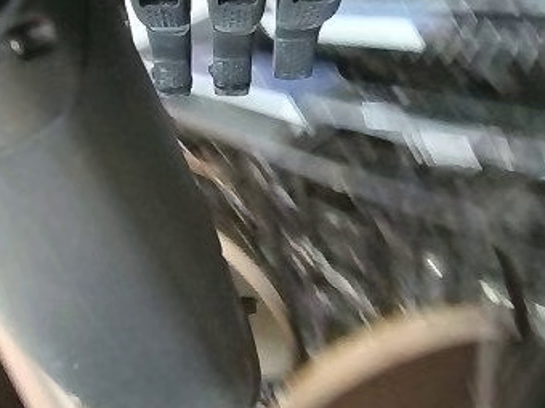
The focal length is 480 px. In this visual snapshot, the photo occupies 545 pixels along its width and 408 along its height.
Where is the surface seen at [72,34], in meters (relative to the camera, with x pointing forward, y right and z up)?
(0.050, -0.022, 0.019)

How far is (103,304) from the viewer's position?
0.216ft

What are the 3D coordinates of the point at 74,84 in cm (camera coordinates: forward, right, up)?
(5.2, -2.2, 1.4)

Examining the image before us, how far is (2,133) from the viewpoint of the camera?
0.049 meters

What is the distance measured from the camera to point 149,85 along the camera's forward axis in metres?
0.065

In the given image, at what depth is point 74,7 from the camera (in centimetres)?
5.1

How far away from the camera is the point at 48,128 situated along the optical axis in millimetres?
51

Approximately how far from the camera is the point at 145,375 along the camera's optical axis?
0.075 metres

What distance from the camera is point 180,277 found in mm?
73

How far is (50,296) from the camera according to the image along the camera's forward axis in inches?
2.47

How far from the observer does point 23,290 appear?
0.201 ft
